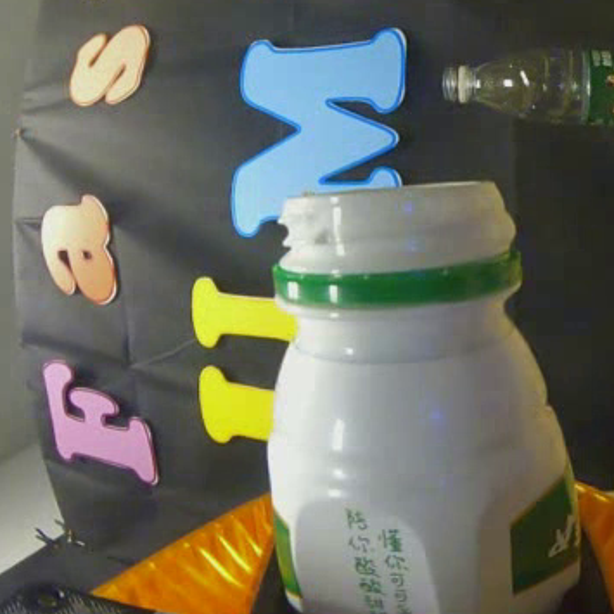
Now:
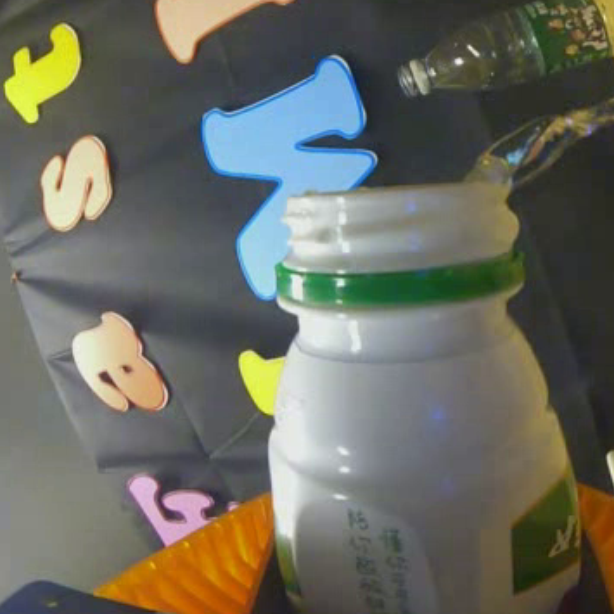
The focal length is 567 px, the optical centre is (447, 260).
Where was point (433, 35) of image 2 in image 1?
[494, 47]
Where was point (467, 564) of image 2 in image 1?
moved
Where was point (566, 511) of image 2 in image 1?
on the gripper
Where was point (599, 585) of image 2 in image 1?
on the gripper
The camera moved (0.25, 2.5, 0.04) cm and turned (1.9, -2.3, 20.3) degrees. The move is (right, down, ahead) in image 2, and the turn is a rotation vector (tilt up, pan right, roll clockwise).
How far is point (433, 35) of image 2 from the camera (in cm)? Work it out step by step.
In image 1: (494, 47)
Lens distortion: too large to triangulate
Depth by eye ≈ 64.6 cm
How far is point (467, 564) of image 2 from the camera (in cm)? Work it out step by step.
In image 1: it moved, so can't triangulate
Depth by eye ≈ 7.5 cm
